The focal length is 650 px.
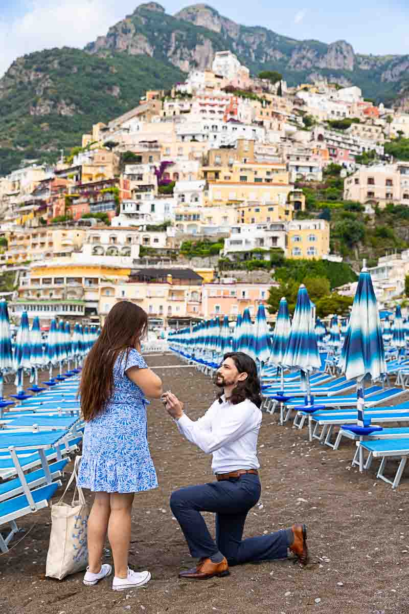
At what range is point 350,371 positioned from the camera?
7777mm

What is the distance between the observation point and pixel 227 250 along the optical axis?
75562 mm

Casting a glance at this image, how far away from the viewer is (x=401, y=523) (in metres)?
5.36

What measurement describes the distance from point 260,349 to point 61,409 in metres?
7.72

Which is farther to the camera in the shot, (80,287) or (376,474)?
(80,287)

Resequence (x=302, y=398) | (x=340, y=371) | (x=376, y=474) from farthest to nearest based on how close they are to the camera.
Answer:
(x=340, y=371) → (x=302, y=398) → (x=376, y=474)

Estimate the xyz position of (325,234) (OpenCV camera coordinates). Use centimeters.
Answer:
(1422, -853, 7594)

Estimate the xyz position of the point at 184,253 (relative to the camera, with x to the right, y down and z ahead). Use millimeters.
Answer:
(-2329, -6322, 76750)

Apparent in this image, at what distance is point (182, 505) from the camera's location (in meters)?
4.36

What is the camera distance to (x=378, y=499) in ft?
20.4

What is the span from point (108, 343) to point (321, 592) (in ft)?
6.76

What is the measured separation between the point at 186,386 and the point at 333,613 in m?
16.9

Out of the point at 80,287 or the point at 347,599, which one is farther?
the point at 80,287

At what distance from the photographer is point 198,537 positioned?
4.32 metres

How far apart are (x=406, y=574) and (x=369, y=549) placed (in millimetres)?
558

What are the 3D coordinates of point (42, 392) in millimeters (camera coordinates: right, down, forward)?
(-3245, 1717, 13008)

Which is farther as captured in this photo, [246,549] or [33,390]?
[33,390]

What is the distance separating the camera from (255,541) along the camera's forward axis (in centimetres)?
455

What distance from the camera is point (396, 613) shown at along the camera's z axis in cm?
363

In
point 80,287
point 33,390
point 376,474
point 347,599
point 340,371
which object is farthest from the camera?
point 80,287

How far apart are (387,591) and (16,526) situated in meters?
3.15

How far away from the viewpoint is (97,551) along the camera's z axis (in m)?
4.26

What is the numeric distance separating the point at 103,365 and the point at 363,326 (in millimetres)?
4400
